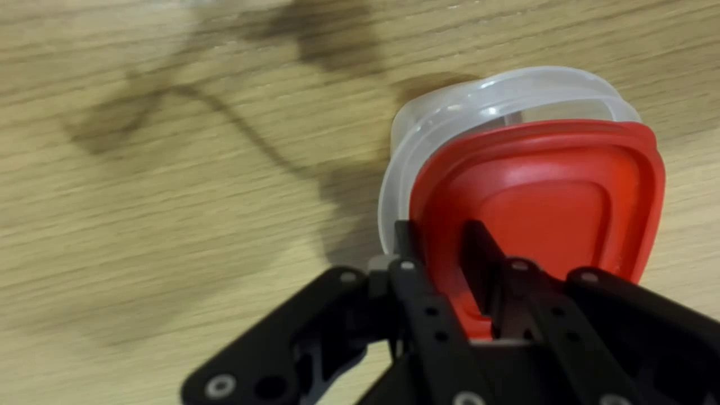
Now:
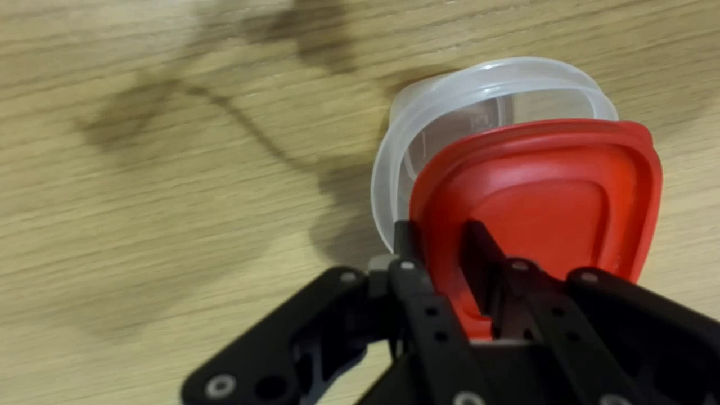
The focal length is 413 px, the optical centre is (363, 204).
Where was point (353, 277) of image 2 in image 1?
on the gripper
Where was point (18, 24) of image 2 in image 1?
out of view
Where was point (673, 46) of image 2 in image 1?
[691, 52]
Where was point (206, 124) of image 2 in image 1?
[194, 137]
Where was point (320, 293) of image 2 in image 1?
on the gripper
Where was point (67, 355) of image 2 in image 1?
[55, 372]
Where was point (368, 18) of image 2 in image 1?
[365, 24]
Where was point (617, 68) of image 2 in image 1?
[632, 76]
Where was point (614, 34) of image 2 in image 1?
[629, 39]
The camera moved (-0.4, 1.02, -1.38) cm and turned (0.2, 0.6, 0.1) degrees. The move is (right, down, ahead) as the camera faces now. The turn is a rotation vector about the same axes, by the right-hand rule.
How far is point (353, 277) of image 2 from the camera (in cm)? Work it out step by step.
In image 1: it moves with the camera, so can't triangulate
Estimated depth ≈ 11.9 cm
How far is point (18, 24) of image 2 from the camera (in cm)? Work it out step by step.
In image 1: out of view, so can't triangulate
Estimated depth ≈ 19.3 cm
